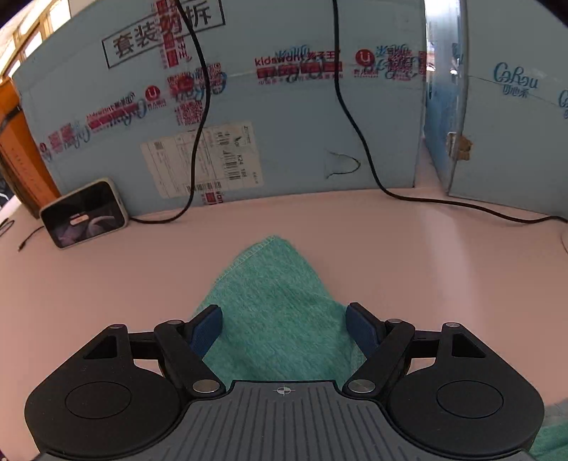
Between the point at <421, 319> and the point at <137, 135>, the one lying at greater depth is the point at <137, 135>.
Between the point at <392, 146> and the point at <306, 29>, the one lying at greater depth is the point at <392, 146>.
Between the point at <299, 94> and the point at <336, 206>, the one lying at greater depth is the point at <336, 206>.
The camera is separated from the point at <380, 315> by 176 mm.
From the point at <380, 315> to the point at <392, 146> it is 165 mm.
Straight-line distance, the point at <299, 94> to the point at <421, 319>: 211 mm.
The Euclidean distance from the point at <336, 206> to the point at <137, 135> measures 228 mm.
